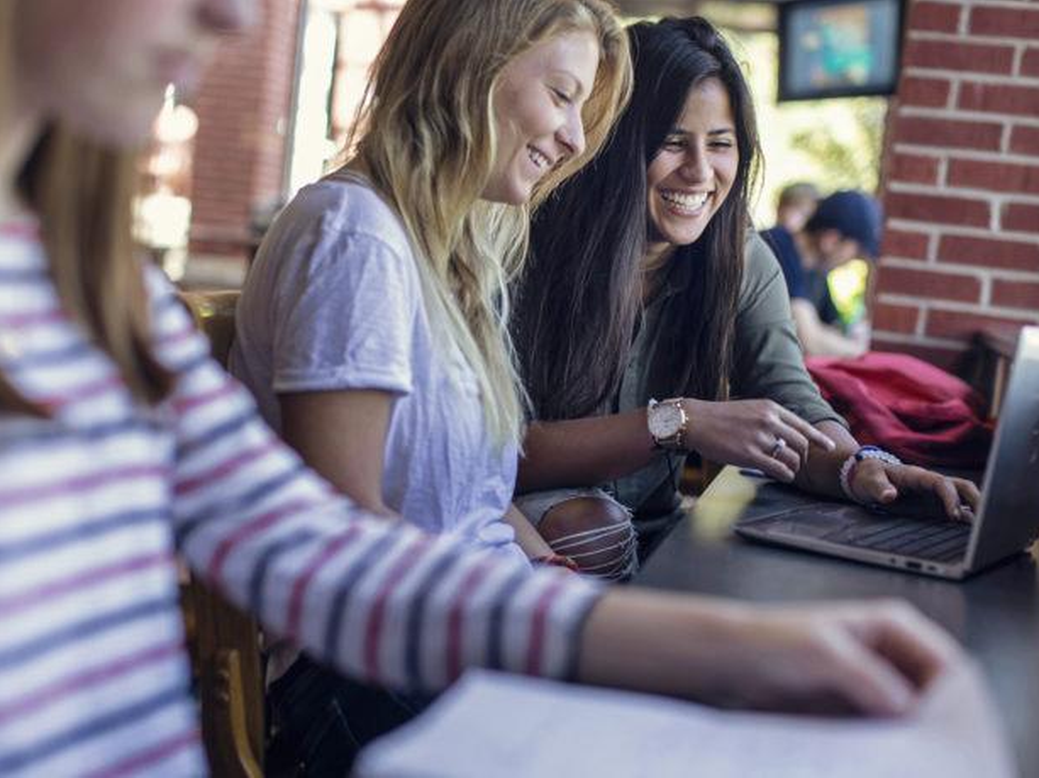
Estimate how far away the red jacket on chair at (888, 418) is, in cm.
268.0
